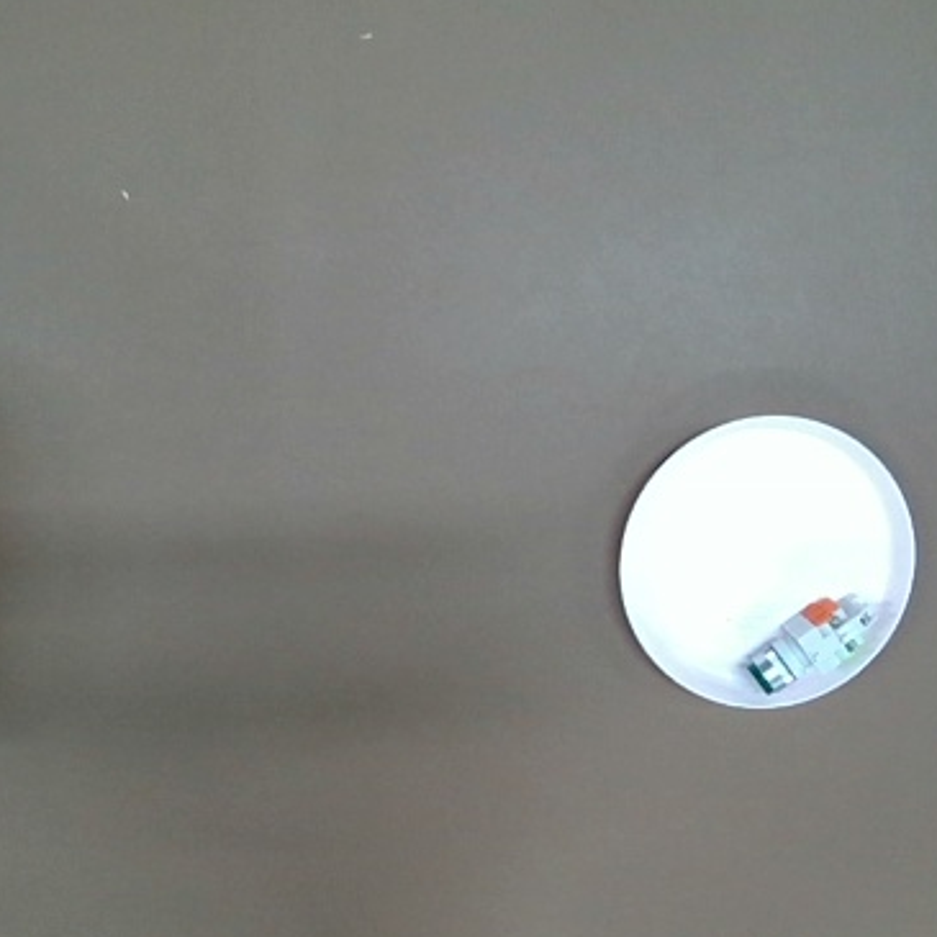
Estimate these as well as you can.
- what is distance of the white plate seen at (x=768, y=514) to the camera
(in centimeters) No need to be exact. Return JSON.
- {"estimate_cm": 62}
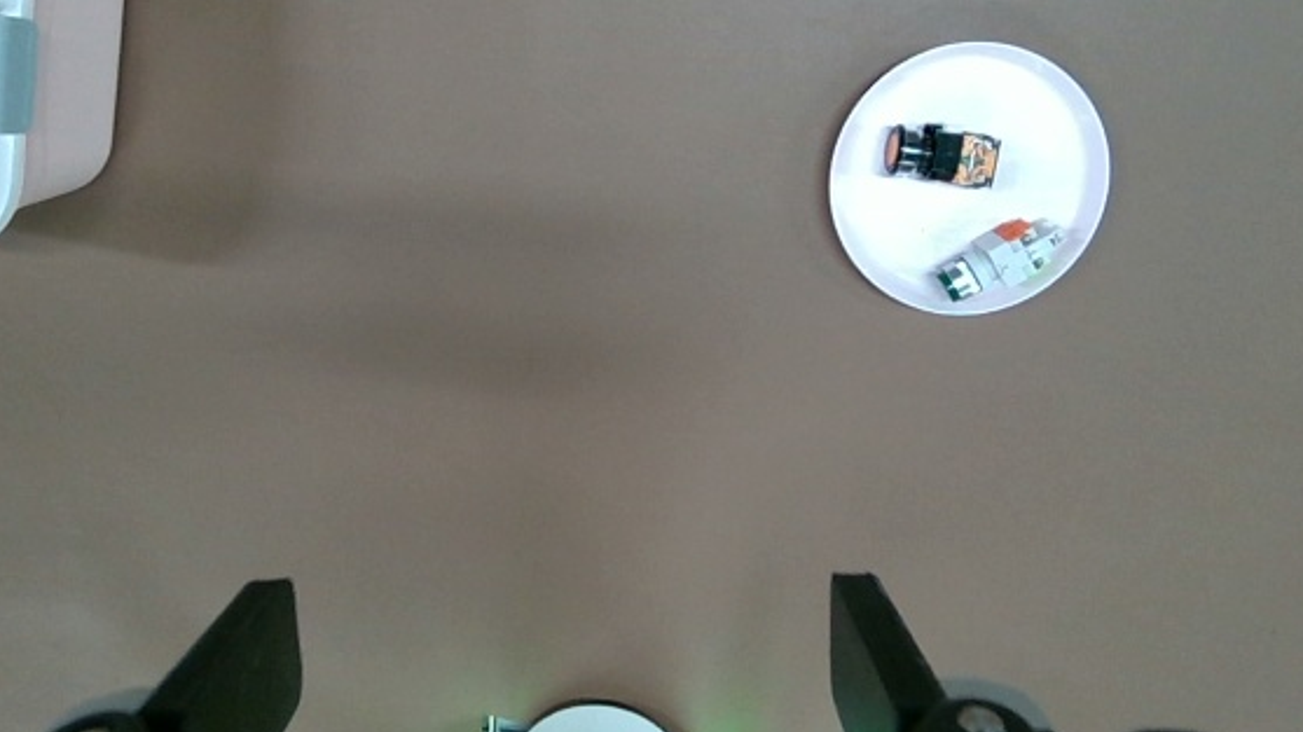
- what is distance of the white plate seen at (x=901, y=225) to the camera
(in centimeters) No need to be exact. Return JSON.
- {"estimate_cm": 63}
